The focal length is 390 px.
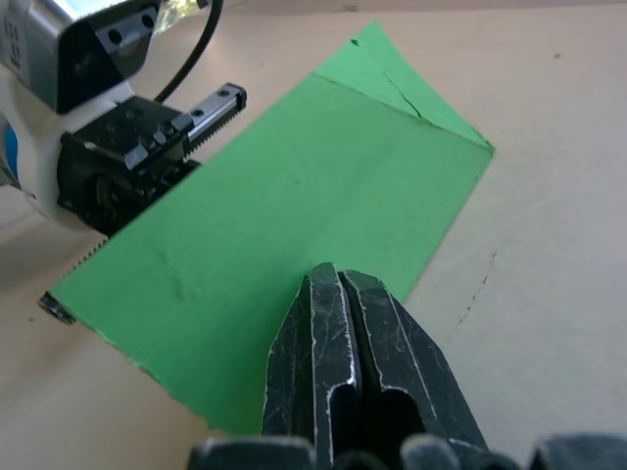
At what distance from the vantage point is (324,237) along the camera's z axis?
0.390 feet

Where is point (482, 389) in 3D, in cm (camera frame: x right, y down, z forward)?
(4.2, 3.9, 9.3)

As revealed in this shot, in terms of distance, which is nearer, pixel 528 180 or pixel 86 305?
pixel 86 305

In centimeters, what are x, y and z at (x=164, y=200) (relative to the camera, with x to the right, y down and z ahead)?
(-4.2, -0.9, 10.7)

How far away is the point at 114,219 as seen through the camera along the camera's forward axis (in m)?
0.161

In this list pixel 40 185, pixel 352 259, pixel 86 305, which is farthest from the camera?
pixel 40 185

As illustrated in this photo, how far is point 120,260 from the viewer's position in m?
0.095

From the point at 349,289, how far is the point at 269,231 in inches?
1.60

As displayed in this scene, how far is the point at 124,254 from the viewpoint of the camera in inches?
3.78

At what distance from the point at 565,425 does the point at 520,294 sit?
3.5 cm

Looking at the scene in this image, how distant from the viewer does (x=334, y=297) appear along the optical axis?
0.252ft

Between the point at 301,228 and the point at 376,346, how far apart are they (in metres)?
0.059

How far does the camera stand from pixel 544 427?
0.084m

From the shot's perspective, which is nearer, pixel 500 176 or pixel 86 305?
pixel 86 305

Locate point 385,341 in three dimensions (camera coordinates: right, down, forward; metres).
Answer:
(0.013, 0.019, 0.066)

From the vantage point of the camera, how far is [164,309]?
0.095 metres

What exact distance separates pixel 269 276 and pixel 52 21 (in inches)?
3.97

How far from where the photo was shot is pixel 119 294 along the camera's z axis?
9.2 centimetres

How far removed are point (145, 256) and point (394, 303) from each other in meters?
0.063

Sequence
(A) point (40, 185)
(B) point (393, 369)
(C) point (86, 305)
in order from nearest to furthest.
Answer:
(B) point (393, 369), (C) point (86, 305), (A) point (40, 185)

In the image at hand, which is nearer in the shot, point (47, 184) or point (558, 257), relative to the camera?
point (558, 257)

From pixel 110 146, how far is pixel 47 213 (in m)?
0.062

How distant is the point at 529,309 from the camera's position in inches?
4.06
